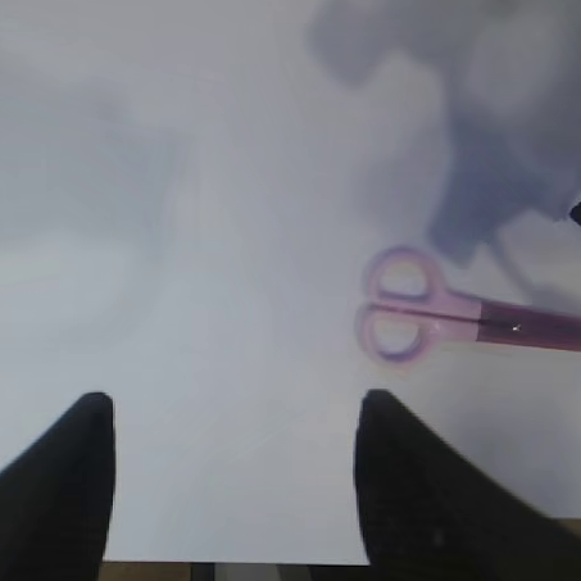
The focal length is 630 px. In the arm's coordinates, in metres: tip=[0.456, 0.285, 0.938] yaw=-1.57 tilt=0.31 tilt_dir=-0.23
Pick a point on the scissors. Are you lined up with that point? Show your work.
Scissors: at (445, 316)
Where the gripper would land: (205, 321)
Gap right in the picture ≈ 0.114 m
Gap up in the picture ≈ 0.002 m
Picture right, in the arm's axes = (cos(yaw), sin(yaw)) = (cos(-1.57), sin(-1.57)) = (0.001, -1.000)
Picture up, in the arm's axes = (-sin(yaw), cos(yaw)) = (1.000, 0.001)
Move = gap right × picture right + gap up × picture up = 0.114 × (0.001, -1.000) + 0.002 × (1.000, 0.001) = (0.002, -0.114) m
Goal = tip + move = (0.456, 0.285) + (0.002, -0.114) = (0.458, 0.171) m
Length of the move = √(0.002² + (-0.114)²) = 0.114 m
Lined up (within 0.02 m)? 0.114 ≥ 0.02, so no
